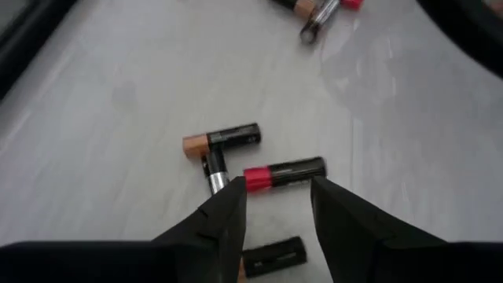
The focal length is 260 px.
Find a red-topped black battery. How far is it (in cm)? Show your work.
Pixel: (281, 174)
Edge pixels: (283, 163), (287, 184)
Apparent size = sqrt((287 - 283)^2 + (184 - 163)^2) = 21 px
Real size ≈ 1.2 cm
Depth = focal length * real size / apparent size = 260 * 1.2 / 21 = 14.9 cm
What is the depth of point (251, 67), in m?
0.195
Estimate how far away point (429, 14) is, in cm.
21.7
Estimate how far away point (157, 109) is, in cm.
17.9
